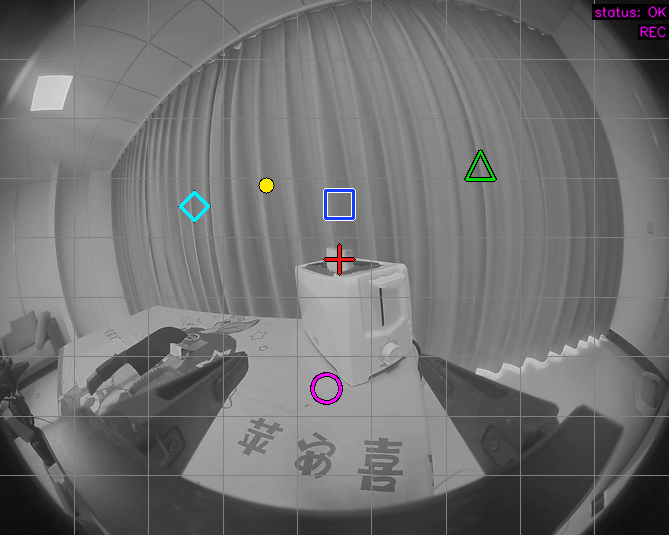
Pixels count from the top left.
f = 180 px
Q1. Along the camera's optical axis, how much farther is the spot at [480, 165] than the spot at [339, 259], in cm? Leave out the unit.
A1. 39

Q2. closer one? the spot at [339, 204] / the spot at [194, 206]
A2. spot at [339, 204]

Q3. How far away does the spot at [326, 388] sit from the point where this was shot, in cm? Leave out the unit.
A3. 23

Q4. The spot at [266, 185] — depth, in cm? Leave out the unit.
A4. 95

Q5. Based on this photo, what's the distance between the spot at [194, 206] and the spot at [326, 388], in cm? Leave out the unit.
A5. 148

